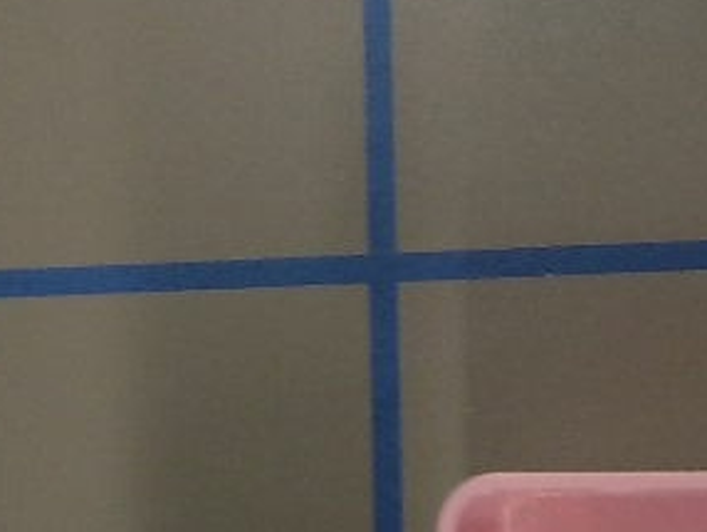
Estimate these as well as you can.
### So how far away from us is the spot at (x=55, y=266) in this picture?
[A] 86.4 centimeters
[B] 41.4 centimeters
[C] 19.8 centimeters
[B]

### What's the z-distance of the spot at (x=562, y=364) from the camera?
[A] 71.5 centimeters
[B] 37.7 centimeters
[B]

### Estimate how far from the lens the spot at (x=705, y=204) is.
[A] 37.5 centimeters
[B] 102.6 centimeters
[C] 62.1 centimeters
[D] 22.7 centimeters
[A]

